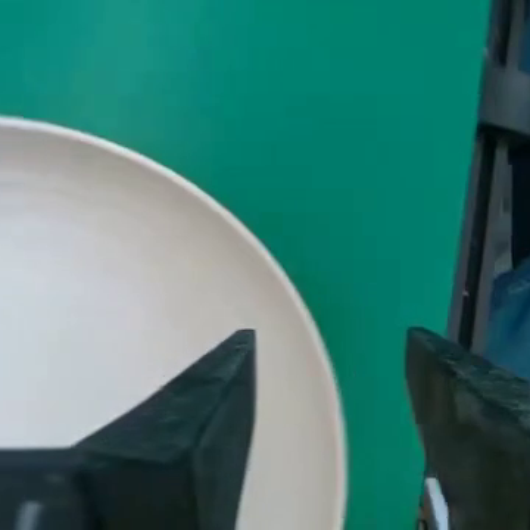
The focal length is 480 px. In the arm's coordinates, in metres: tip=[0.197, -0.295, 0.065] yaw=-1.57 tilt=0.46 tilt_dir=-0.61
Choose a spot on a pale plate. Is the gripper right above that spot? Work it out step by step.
Pale plate: at (36, 273)
Going straight down, the gripper lands at: (283, 334)
Offset right in the picture ≈ -0.076 m
Offset up in the picture ≈ 0.020 m
Picture right, in the arm's axes = (cos(yaw), sin(yaw)) = (cos(-1.57), sin(-1.57)) = (0.001, -1.000)
Picture up, in the arm's axes = (-sin(yaw), cos(yaw)) = (1.000, 0.001)
Move = offset right × picture right + offset up × picture up = -0.076 × (0.001, -1.000) + 0.020 × (1.000, 0.001) = (0.020, 0.076) m
Goal = tip + move = (0.197, -0.295) + (0.020, 0.076) = (0.217, -0.219) m
Distance to move = √(0.020² + 0.076²) = 0.079 m
Lined up (within 0.02 m)? 0.079 ≥ 0.02, so no
